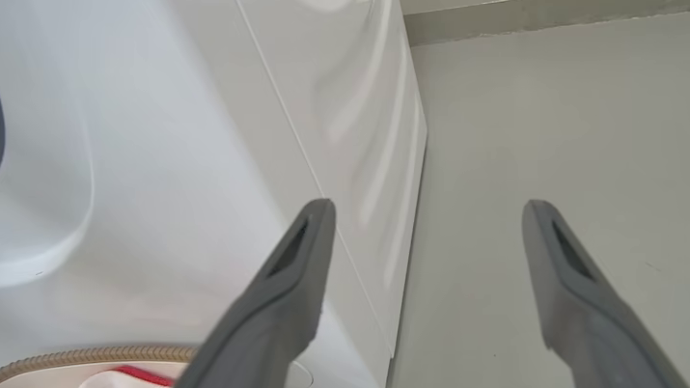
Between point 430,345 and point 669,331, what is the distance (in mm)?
230

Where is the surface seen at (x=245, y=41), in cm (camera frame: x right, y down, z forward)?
(-5.2, -8.1, 25.2)

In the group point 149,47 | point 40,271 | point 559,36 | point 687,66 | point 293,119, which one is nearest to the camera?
point 149,47

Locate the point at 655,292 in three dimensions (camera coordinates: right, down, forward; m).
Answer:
(0.315, 0.103, 0.451)

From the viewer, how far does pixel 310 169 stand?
321mm

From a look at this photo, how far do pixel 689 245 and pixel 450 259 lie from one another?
264 mm

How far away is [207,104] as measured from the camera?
0.234 metres

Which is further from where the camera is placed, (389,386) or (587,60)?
(587,60)

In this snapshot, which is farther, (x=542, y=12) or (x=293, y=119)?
(x=542, y=12)

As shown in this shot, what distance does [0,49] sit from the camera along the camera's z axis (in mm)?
264

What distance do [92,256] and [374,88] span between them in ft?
0.900

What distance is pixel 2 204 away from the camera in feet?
1.215

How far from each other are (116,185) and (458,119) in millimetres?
555

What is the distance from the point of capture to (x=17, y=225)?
0.383 metres

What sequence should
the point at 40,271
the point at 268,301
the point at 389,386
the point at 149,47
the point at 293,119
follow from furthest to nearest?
the point at 389,386 → the point at 40,271 → the point at 293,119 → the point at 149,47 → the point at 268,301

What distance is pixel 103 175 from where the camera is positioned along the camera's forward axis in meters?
0.289

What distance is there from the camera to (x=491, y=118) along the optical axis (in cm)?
71.4

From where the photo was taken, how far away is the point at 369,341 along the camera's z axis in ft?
1.385

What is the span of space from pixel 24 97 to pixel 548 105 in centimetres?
65.5

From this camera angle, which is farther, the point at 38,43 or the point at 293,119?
the point at 293,119

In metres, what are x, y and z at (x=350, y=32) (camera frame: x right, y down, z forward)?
(0.005, -0.142, 0.406)

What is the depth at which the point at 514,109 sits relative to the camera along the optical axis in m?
0.715

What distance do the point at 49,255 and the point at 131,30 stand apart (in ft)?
0.799
